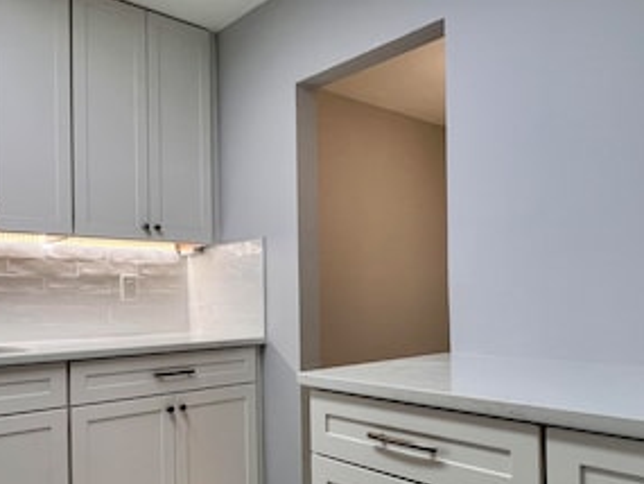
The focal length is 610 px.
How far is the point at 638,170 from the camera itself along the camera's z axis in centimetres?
156

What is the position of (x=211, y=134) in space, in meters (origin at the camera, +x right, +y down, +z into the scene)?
(-0.54, -0.50, 2.97)

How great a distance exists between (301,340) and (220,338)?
1.41ft

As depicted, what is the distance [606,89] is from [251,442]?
6.16 feet

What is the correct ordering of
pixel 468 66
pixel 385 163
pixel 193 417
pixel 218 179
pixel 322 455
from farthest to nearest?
pixel 385 163 > pixel 218 179 > pixel 193 417 > pixel 468 66 > pixel 322 455

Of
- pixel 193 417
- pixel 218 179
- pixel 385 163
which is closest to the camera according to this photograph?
pixel 193 417

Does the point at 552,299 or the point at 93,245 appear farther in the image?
the point at 93,245

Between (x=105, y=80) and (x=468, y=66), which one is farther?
(x=105, y=80)

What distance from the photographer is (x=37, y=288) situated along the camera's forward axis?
8.58 feet

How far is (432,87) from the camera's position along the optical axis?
361 cm

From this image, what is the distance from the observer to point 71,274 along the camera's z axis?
2.72 m

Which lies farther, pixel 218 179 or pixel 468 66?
pixel 218 179

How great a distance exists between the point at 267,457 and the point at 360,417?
138cm

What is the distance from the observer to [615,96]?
1.62 metres

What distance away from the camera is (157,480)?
2261mm

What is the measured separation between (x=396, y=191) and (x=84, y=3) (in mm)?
2083

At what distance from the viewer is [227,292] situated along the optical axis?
288cm

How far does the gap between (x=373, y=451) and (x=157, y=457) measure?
124cm

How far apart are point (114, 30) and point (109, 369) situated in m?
1.45

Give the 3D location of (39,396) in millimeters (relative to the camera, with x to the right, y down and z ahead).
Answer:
(-959, 529, 2002)

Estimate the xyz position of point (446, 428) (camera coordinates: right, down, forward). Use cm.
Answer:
(24, 37, 121)

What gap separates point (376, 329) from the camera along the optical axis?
370 cm

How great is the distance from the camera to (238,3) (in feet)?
9.09
